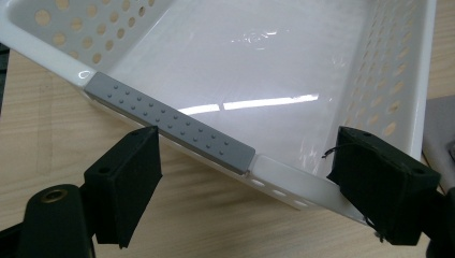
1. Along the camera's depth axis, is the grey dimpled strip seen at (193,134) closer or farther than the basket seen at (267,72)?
closer
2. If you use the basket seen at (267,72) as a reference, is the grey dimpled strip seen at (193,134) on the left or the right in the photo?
left
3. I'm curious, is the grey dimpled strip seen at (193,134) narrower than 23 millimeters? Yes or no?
Yes.
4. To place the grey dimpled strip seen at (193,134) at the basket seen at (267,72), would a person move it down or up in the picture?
up
